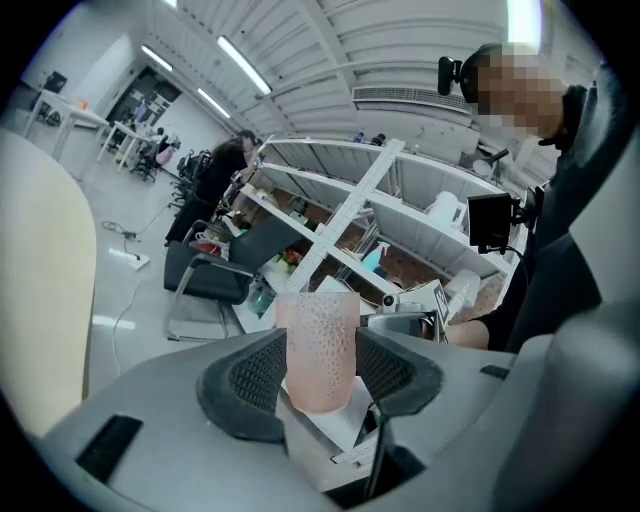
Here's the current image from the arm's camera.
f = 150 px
The z-distance from the camera to the surface at <275, 151> is 7 feet.
In the comparison between the surface at <295, 263> and the surface at <203, 261>, the closer to the camera is the surface at <203, 261>.
The surface at <368, 223> sits 5 feet from the camera.
Measured from the camera, the surface at <235, 203> is 10 feet away.
